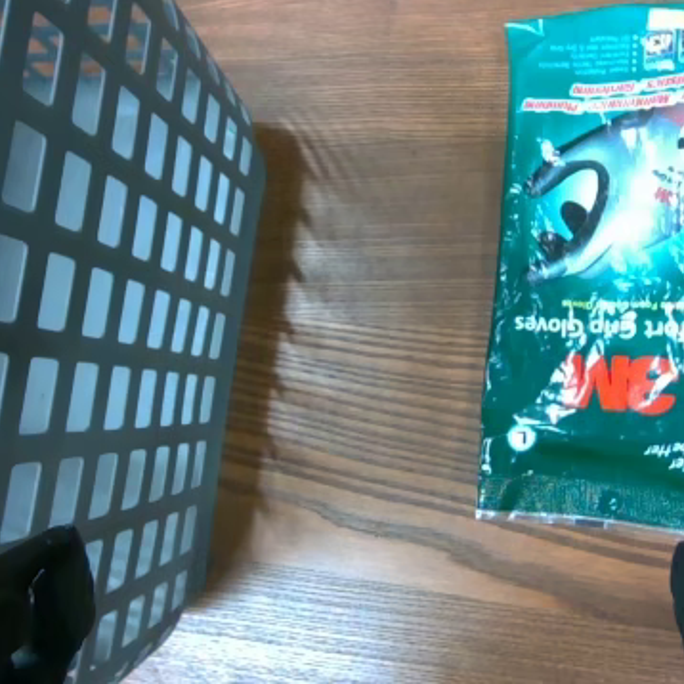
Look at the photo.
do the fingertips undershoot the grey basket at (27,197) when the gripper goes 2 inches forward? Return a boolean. true
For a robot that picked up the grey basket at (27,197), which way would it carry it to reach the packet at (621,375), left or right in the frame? right
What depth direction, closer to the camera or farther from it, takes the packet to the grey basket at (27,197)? closer
